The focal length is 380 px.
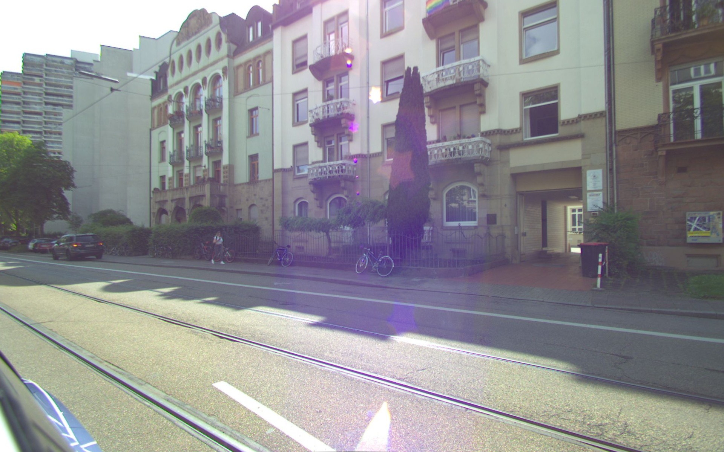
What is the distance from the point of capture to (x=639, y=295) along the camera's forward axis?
8.79 m

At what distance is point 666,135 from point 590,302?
8.82 meters

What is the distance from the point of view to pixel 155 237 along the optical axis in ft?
80.8

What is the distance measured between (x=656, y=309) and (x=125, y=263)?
24.4 metres

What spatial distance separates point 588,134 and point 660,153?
2.50 metres

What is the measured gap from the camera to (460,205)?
1837cm

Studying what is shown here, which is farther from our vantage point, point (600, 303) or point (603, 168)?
point (603, 168)

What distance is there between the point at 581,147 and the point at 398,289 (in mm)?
9720

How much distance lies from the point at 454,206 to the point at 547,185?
4147 mm

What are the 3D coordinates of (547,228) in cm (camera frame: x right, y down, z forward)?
(1115, 21, 2198)

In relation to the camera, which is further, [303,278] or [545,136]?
[545,136]

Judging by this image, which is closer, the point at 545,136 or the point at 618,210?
the point at 618,210

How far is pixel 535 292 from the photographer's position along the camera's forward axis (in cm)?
962

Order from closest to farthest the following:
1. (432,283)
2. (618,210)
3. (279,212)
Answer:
1. (432,283)
2. (618,210)
3. (279,212)

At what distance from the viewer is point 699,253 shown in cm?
1266

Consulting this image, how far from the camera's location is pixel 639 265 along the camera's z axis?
1199 centimetres

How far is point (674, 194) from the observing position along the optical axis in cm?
1310

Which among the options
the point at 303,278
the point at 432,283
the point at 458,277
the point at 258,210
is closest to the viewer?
the point at 432,283

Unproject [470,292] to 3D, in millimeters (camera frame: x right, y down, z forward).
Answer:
(3031, 1748, 9975)

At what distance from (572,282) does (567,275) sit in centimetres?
135

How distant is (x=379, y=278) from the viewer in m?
12.6

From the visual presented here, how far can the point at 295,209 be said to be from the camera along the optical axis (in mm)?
25582

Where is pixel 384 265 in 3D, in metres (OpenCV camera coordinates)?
(0.96, 1.38, 12.98)
